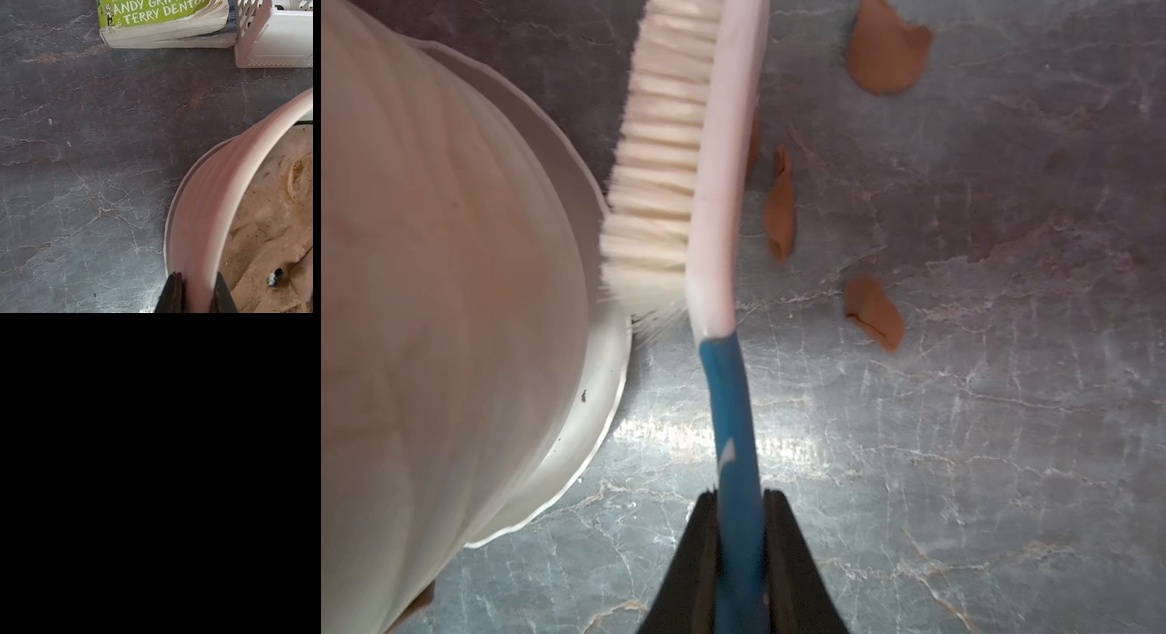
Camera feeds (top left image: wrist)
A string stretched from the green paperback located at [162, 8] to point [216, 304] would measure 24.2 centimetres.
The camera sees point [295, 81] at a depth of 26.2 centimetres.
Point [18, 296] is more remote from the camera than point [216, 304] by 16.7 centimetres.
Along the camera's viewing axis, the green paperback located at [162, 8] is 22.8 centimetres out.
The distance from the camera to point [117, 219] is 24.6 centimetres.
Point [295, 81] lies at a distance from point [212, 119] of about 12.2 centimetres.
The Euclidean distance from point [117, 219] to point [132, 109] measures 11.2 centimetres.
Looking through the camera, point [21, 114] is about 26.0 centimetres away.
